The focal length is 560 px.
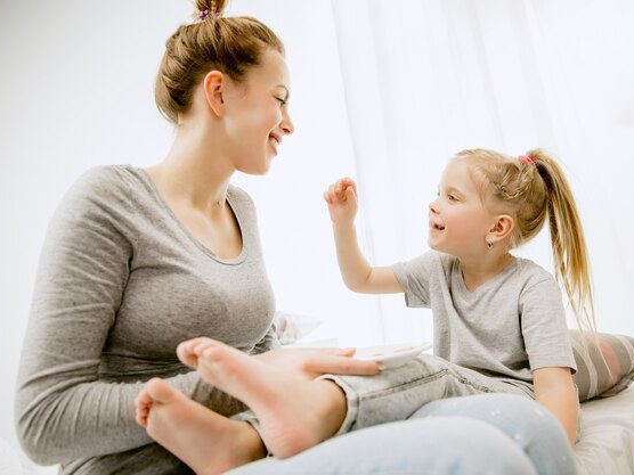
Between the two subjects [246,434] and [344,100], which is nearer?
[246,434]

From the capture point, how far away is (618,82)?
1.75 metres

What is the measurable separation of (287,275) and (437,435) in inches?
71.5

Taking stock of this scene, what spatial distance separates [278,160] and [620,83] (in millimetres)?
1315

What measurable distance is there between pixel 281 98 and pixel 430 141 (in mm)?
1145

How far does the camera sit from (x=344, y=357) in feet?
2.62

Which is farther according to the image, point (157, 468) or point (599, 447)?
point (599, 447)

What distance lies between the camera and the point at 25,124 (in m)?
2.25

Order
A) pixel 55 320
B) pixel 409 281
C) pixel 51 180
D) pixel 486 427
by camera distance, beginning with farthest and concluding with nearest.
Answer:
pixel 51 180 > pixel 409 281 > pixel 55 320 > pixel 486 427

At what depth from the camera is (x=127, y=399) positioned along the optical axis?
74cm

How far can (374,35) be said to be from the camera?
2.29 meters

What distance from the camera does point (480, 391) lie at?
102 cm

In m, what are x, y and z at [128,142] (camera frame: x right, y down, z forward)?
(-0.77, -0.39, 2.31)

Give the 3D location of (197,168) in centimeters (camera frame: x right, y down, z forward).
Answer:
(-22, -13, 105)

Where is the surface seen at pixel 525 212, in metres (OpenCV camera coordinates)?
(0.49, -0.06, 1.30)

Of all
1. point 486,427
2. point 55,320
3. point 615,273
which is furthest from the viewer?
point 615,273

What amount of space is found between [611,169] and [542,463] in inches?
54.1

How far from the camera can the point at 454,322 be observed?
1.24 m

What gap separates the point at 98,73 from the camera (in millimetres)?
2304

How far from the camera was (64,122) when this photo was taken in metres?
2.27

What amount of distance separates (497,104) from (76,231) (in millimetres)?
1576

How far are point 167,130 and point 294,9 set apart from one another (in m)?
0.78
